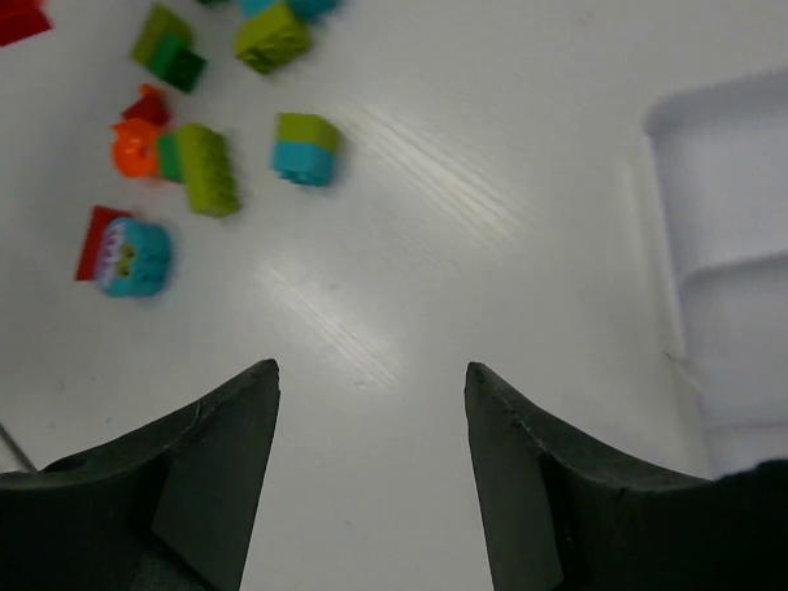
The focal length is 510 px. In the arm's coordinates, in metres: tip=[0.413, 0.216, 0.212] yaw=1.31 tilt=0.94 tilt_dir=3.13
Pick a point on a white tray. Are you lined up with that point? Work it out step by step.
White tray: at (717, 165)
Where the gripper would land if lowered straight down: (478, 345)
Offset right in the image ~ 0.136 m
Offset up in the image ~ 0.103 m
Image right, in the arm's axes = (cos(yaw), sin(yaw)) = (cos(1.31), sin(1.31)) = (0.258, 0.966)
Image up, in the arm's axes = (-sin(yaw), cos(yaw)) = (-0.966, 0.258)
Move = offset right * image right + offset up * image up = 0.136 * (0.258, 0.966) + 0.103 * (-0.966, 0.258) = (-0.064, 0.158) m
Target = tip + move = (0.413, 0.216) + (-0.064, 0.158) = (0.349, 0.374) m
Length of the move = sqrt((-0.064)**2 + 0.158**2) = 0.170 m
Lined up (within 0.02 m)? 0.170 >= 0.02, so no
